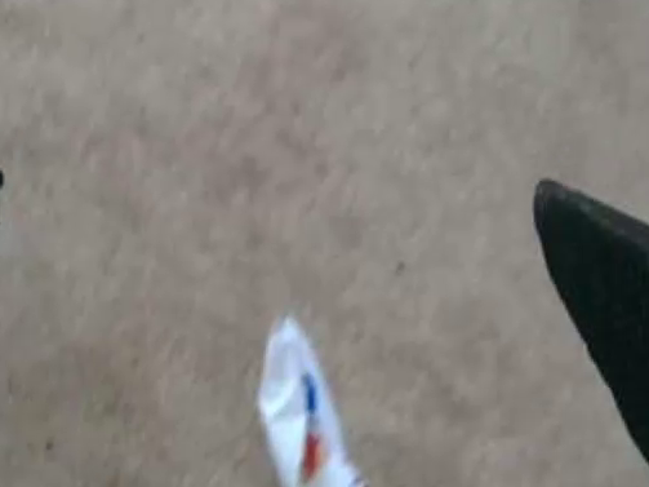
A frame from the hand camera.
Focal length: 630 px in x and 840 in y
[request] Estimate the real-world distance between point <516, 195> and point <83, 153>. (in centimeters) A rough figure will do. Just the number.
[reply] 19
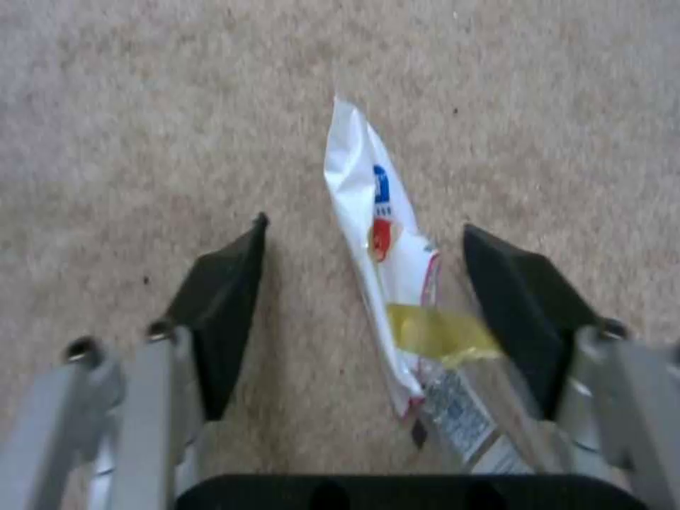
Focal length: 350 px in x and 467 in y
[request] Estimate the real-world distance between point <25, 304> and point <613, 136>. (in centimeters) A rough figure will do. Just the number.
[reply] 25
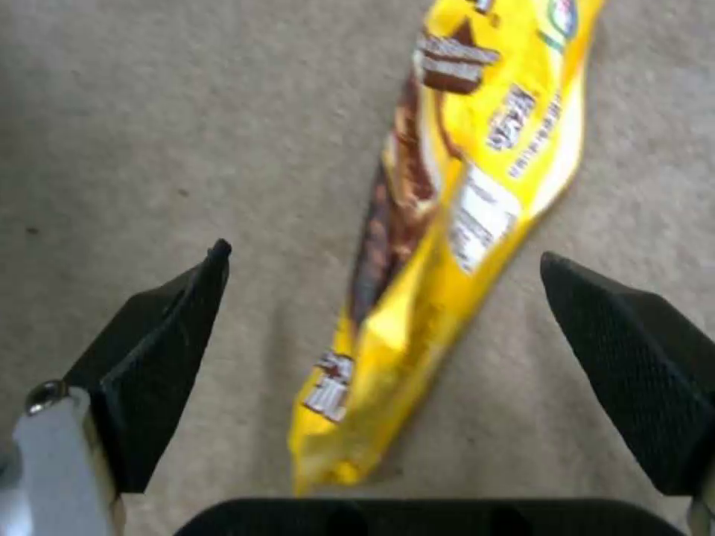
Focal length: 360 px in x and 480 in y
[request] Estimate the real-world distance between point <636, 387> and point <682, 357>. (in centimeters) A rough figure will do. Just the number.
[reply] 1
